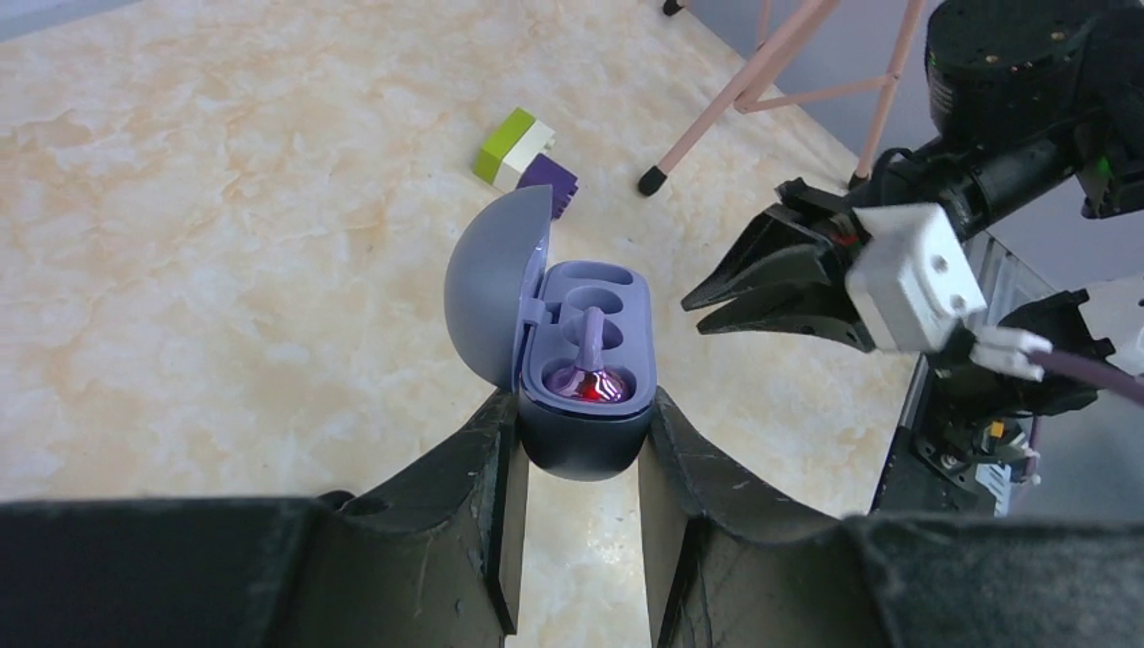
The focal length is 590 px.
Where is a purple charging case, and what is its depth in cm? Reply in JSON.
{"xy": [514, 304], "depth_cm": 10.6}
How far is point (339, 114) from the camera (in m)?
0.464
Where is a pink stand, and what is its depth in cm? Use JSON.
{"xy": [772, 47], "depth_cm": 48.5}
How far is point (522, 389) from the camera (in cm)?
10.9
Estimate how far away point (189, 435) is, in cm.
32.6
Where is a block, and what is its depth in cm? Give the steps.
Position in the image: (545, 172)
Opposite edges: (524, 171), (569, 201)
Size in pixels = sqrt((569 - 524)^2 + (201 - 171)^2) = 54 px
Physical size ≈ 4.3 cm
Distance from the camera = focal length * physical size / size in pixels = 590 * 4.3 / 54 = 47.0 cm
